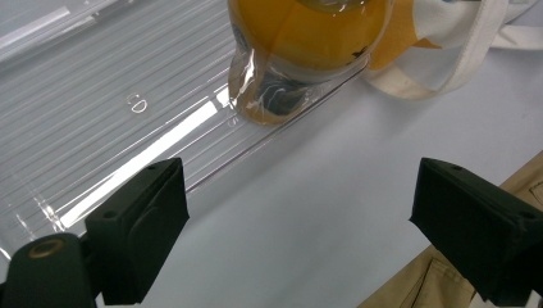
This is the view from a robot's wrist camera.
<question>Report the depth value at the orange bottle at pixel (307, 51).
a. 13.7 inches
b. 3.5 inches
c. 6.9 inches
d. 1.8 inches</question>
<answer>b</answer>
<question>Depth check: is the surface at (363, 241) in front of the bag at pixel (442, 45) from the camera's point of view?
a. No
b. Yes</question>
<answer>a</answer>
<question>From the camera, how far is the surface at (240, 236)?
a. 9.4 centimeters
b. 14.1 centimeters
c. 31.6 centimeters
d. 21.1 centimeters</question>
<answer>d</answer>
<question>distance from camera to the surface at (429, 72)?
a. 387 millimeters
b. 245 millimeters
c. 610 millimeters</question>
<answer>b</answer>
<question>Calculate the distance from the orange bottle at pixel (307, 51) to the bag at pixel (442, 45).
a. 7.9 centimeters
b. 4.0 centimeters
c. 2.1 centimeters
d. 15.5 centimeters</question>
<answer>d</answer>
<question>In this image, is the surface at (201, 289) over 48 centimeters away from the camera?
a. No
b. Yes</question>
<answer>a</answer>
